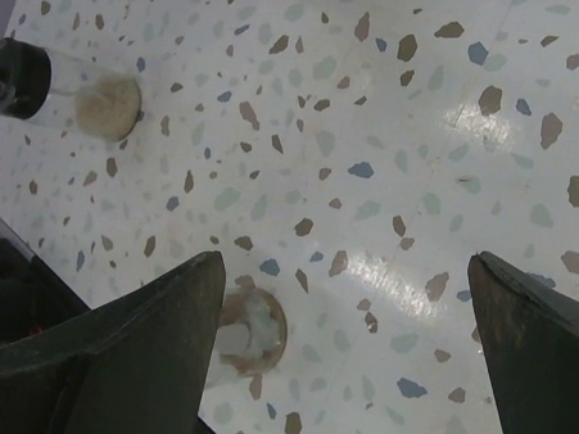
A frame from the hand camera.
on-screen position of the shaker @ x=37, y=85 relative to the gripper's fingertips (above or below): above
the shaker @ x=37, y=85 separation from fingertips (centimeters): 36
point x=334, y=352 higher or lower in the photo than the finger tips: lower
